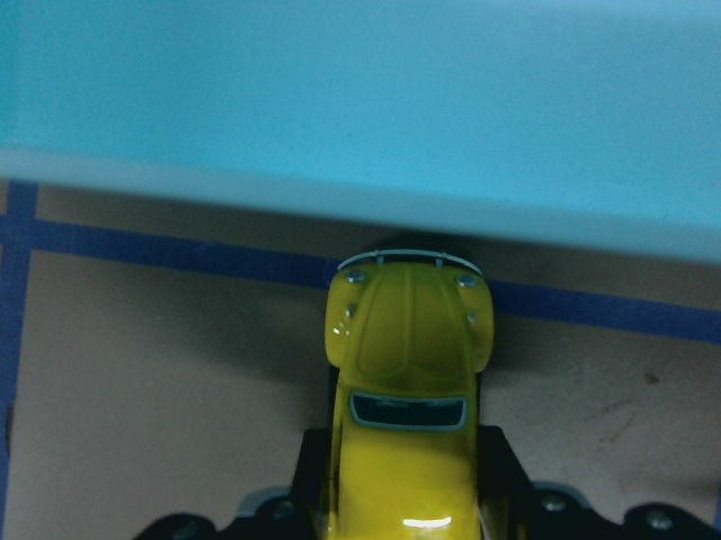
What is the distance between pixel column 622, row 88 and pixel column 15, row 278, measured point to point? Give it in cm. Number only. 20.2
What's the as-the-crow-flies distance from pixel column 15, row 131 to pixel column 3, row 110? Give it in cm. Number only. 0.7
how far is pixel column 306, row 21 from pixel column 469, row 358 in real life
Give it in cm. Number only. 11.2
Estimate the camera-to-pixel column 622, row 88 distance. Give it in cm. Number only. 15.6
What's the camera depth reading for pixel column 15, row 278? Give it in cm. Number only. 17.1
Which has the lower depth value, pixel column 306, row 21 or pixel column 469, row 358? pixel column 469, row 358
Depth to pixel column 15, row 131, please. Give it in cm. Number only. 16.3
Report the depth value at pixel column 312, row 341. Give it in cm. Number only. 16.8
